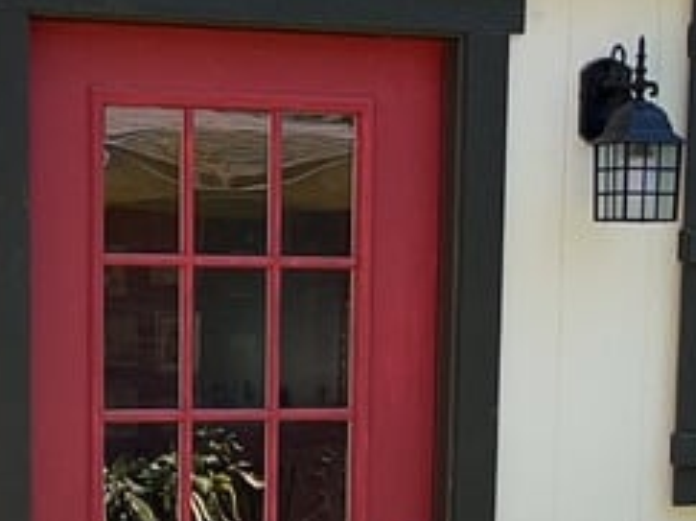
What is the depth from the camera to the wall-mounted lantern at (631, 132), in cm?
519.1
